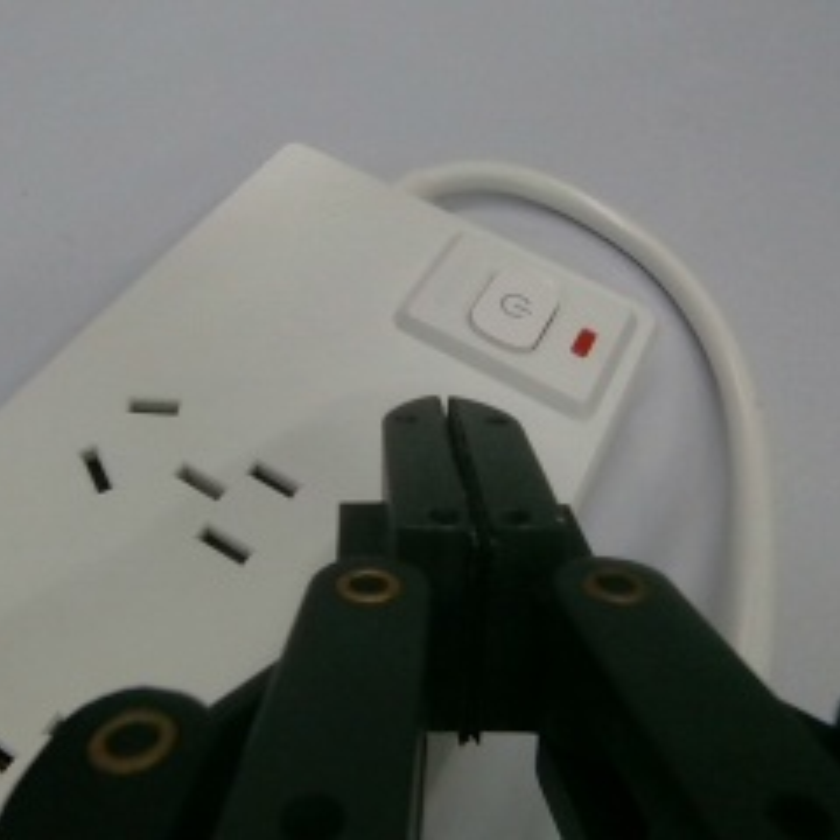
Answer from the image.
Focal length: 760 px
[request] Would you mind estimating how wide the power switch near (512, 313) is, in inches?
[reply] Something like 0.5 in.
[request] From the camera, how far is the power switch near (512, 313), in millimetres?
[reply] I'd say 136 mm.
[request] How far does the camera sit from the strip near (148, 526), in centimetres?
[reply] About 11.0 cm.
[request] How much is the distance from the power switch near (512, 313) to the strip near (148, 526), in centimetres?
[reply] ~7.2 cm
